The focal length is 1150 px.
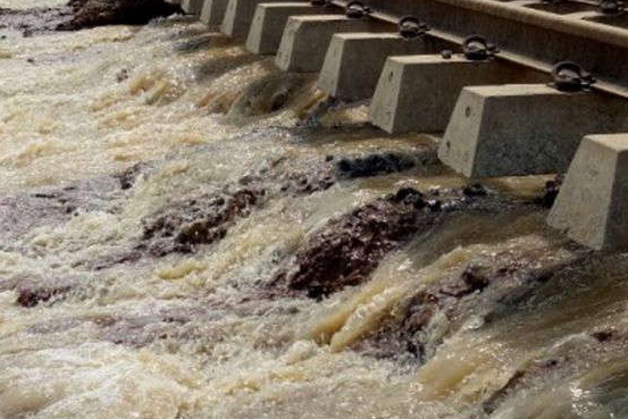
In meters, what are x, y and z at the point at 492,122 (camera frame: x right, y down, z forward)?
(0.90, -0.44, 5.75)

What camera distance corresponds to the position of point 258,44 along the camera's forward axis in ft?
34.6

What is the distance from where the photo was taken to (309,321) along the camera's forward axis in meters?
5.67

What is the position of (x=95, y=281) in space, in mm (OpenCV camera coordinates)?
(-1351, 444, 7210)

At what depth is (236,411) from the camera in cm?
497

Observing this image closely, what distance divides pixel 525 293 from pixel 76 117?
8.11m

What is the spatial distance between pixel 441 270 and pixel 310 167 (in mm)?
2226

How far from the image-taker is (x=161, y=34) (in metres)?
15.0

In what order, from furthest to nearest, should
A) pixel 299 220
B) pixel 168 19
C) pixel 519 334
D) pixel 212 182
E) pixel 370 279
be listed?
pixel 168 19
pixel 212 182
pixel 299 220
pixel 370 279
pixel 519 334

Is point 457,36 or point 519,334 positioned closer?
point 519,334

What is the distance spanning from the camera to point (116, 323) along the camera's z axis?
21.0ft

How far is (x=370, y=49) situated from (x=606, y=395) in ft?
15.8

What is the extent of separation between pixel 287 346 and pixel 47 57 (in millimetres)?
11529

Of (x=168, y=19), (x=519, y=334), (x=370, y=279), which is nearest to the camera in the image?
(x=519, y=334)

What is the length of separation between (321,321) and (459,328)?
3.14ft

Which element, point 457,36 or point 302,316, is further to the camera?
point 457,36

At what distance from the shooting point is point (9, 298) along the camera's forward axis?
726cm

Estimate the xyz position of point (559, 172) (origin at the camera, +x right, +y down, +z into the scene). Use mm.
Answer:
(1255, -192, 5829)

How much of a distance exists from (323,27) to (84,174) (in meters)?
2.43

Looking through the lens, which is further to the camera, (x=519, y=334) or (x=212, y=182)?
(x=212, y=182)

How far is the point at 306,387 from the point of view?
197 inches

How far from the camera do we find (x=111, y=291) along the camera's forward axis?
6958 mm

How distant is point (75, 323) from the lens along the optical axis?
6.50 meters
